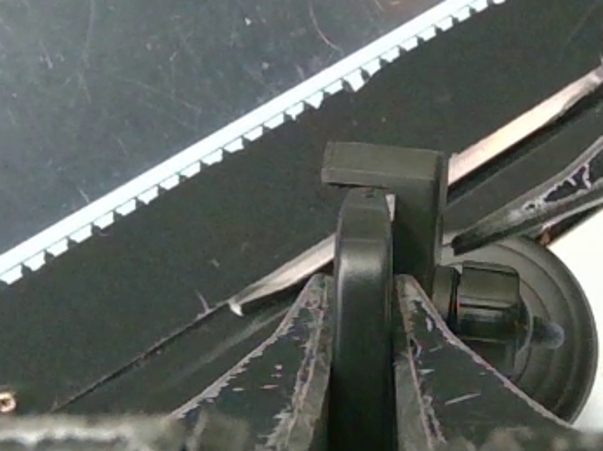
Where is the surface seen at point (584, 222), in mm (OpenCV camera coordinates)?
(152, -1, 391)

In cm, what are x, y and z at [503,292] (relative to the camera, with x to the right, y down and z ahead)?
(4.2, 1.4, 15.5)

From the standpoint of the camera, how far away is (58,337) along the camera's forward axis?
0.338 meters

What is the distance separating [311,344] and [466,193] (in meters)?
0.284

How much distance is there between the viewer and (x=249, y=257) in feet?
1.154

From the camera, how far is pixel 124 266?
342 mm

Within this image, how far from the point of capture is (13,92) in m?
0.329

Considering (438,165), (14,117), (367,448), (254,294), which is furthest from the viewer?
(254,294)

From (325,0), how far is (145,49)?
87 millimetres

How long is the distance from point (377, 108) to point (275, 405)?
288 mm

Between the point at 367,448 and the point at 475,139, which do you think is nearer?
the point at 367,448

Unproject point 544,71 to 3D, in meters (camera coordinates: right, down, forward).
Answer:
(0.126, -0.079, 0.374)

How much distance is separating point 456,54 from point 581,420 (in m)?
0.208

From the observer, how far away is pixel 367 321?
4.18 inches

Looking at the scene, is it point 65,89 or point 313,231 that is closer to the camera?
point 65,89

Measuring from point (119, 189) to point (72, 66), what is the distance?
57 millimetres

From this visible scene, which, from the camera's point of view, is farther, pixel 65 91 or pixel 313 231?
pixel 313 231

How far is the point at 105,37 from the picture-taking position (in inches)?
13.15

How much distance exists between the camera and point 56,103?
0.332m

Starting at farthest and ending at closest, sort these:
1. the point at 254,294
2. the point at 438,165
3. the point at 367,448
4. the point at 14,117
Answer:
the point at 254,294 → the point at 14,117 → the point at 438,165 → the point at 367,448

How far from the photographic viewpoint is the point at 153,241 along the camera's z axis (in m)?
0.343

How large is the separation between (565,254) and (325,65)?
0.533ft

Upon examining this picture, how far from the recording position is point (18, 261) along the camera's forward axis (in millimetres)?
334
